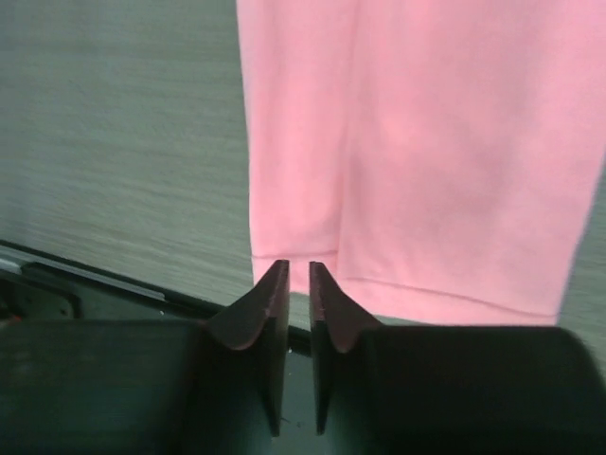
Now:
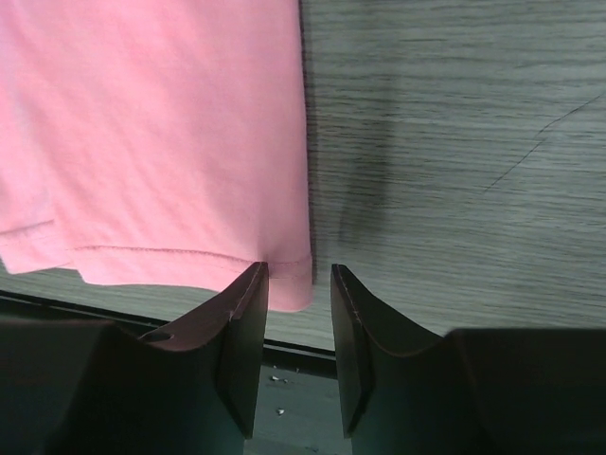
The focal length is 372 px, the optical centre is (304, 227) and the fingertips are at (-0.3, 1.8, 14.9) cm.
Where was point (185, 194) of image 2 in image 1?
[465, 251]
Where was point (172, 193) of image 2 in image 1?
[453, 247]
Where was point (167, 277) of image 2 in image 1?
[412, 311]
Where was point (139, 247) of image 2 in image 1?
[401, 285]
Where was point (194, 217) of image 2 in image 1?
[467, 269]
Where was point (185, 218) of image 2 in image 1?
[457, 268]
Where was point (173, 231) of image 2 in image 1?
[441, 276]
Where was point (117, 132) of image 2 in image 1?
[421, 196]
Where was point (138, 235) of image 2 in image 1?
[405, 275]
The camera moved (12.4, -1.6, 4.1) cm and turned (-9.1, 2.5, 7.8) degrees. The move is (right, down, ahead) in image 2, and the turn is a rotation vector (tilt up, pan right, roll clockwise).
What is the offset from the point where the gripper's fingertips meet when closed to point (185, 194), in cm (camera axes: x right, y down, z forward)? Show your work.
In image 1: (465, 251)
Lens distortion: small
Corrected for the turn = (465, 251) rotated by (9.1, -2.5, -7.8) degrees = (445, 171)
Parallax in x = 445 - 185 = 260 px
Pixels from centre = 445 - 304 = 141 px
Depth = (focal length × move right - pixels from centre × move ahead) / parallax = (372 × 12.4 - 141 × 4.1) / 260 = (4612.8 - 578.1) / 260 = 4034.7 / 260 = 15.5 cm
Right of the camera = (x - centre x) × depth / focal length = (185 - 304) × 15.5 / 372 = -5.0 cm
Down from the camera = (y - centre y) × depth / focal length = (194 - 227) × 15.5 / 372 = -1.4 cm
From the fingertips = (right, down, depth) - fingertips = (-5.0, -1.4, 15.5) - (-0.3, 1.8, 14.9) = (-4.7, -3.2, 0.6) cm
Between the fingers? no
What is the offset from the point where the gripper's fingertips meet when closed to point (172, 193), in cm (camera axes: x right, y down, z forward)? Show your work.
In image 1: (453, 247)
Lens distortion: small
Corrected for the turn = (453, 247) rotated by (9.1, -2.5, -7.8) degrees = (433, 169)
Parallax in x = 433 - 172 = 261 px
Pixels from centre = 433 - 304 = 129 px
Depth = (focal length × move right - pixels from centre × move ahead) / parallax = (372 × 12.4 - 129 × 4.1) / 261 = (4612.8 - 528.9) / 261 = 4083.9 / 261 = 15.6 cm
Right of the camera = (x - centre x) × depth / focal length = (172 - 304) × 15.6 / 372 = -5.5 cm
Down from the camera = (y - centre y) × depth / focal length = (193 - 227) × 15.6 / 372 = -1.4 cm
From the fingertips = (right, down, depth) - fingertips = (-5.5, -1.4, 15.6) - (-0.3, 1.8, 14.9) = (-5.2, -3.2, 0.7) cm
Between the fingers? no
